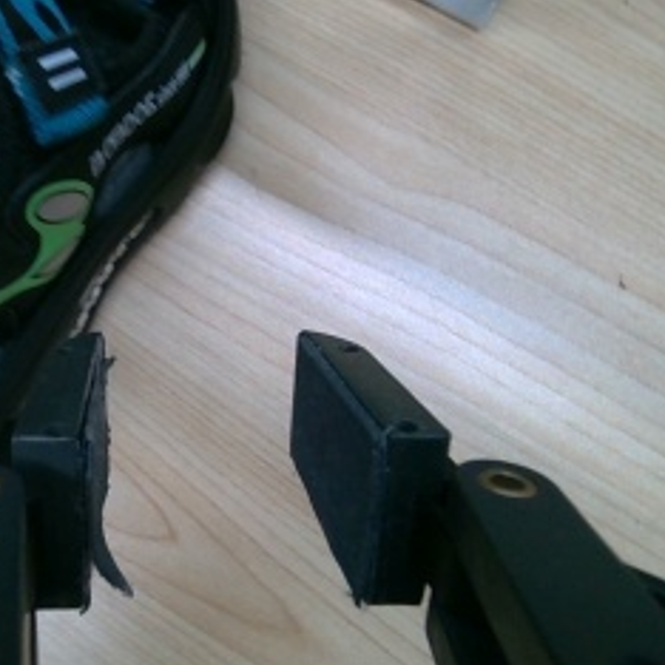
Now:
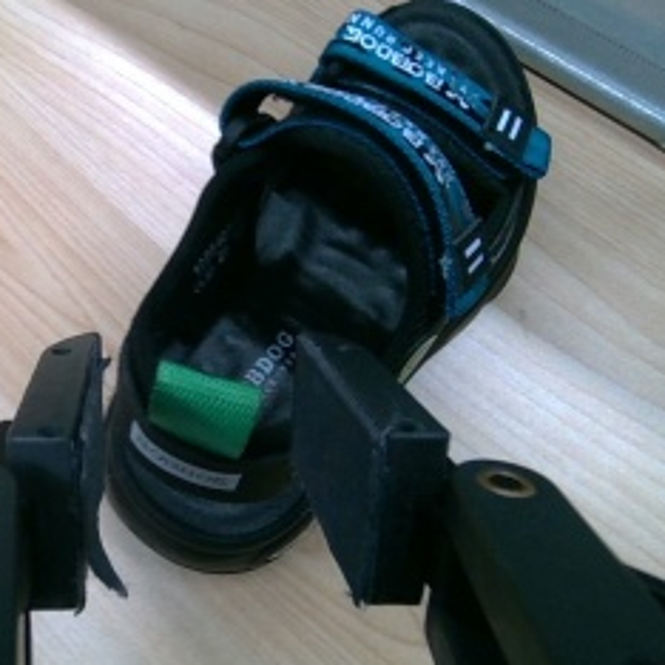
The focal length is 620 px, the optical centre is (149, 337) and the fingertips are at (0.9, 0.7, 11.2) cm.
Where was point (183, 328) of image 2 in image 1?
out of view
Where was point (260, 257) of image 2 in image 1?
out of view
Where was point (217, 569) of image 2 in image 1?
out of view
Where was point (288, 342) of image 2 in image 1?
out of view
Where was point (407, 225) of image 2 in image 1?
out of view
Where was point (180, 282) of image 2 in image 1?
out of view
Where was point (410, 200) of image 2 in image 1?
out of view
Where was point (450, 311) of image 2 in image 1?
[39, 135]
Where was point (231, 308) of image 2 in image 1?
out of view
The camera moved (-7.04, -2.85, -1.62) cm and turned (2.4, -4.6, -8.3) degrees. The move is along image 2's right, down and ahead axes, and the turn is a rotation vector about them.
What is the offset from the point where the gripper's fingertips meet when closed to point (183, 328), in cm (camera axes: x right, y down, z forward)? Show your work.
Match in image 1: out of view, so can't triangulate
Depth ≈ 16.9 cm
Right of the camera = (x − centre x) × depth / focal length = (183 − 149) × 16.9 / 620 = 0.9 cm
Down from the camera = (y − centre y) × depth / focal length = (328 − 337) × 16.9 / 620 = -0.2 cm
Offset = (right, down, depth) − fingertips = (0.9, -0.2, 16.9) − (0.9, 0.7, 11.2) = (0.0, -0.9, 5.7) cm
If I closed now, would that point be between the fingertips? no
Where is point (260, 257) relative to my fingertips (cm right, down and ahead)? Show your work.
Match in image 1: out of view, so can't triangulate
Depth ≈ 18.3 cm
Right of the camera = (x − centre x) × depth / focal length = (260 − 149) × 18.3 / 620 = 3.3 cm
Down from the camera = (y − centre y) × depth / focal length = (257 − 337) × 18.3 / 620 = -2.4 cm
Offset = (right, down, depth) − fingertips = (3.3, -2.4, 18.3) − (0.9, 0.7, 11.2) = (2.4, -3.1, 7.1) cm
If I closed now, would that point be between the fingertips? no
